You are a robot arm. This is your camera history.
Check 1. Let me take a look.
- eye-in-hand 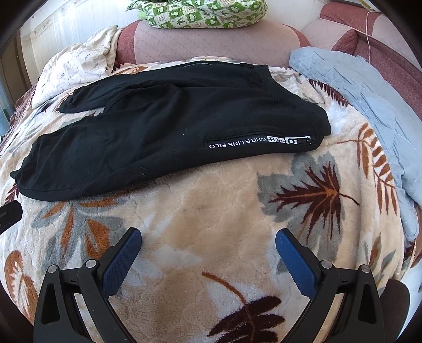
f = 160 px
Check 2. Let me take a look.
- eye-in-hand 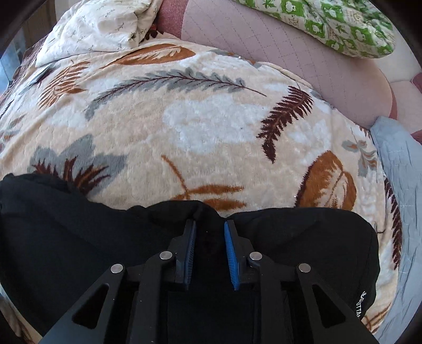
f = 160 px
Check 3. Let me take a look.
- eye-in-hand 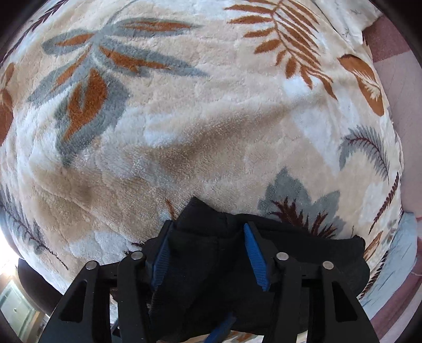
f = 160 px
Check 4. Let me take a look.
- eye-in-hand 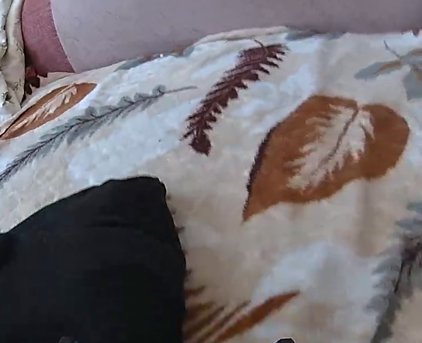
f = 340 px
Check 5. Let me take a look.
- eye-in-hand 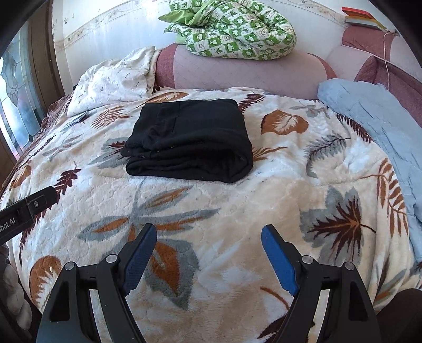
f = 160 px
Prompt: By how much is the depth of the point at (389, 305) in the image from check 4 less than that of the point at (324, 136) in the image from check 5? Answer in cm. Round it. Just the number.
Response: 14

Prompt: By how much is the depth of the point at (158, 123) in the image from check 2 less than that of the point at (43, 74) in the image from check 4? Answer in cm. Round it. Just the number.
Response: 36

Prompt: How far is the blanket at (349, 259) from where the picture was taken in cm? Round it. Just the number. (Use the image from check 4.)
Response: 17

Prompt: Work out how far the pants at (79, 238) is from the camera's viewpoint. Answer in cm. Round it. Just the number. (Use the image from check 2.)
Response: 8

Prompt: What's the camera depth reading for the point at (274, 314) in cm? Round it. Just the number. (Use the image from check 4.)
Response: 14

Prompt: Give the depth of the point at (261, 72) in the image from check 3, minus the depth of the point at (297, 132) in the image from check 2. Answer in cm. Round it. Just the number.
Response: -9

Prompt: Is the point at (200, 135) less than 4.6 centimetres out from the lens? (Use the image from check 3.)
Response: no

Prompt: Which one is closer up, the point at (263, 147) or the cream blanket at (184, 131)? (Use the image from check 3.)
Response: cream blanket at (184, 131)

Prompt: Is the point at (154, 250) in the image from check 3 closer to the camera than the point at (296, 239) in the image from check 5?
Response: yes

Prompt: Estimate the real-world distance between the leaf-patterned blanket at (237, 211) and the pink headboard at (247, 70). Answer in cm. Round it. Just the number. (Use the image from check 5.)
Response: 54

